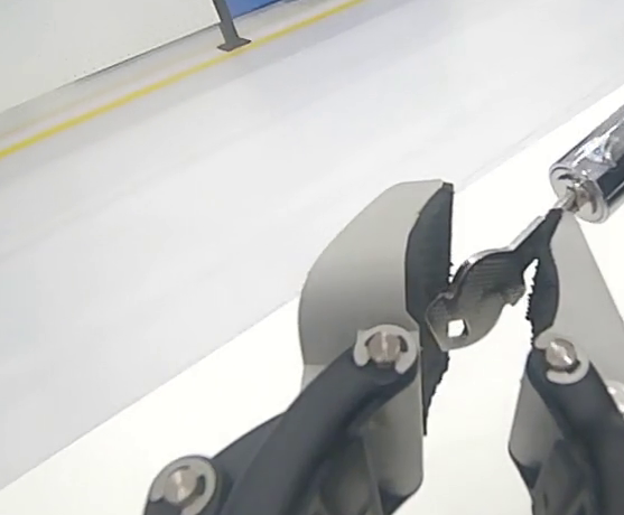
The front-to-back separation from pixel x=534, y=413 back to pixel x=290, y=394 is 25.6 centimetres.
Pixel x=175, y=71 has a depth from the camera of 260.1 centimetres.
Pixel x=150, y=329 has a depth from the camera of 136.7 centimetres.
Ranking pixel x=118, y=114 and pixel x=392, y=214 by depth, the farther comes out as pixel x=118, y=114.
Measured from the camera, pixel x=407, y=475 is 9.6 centimetres away.
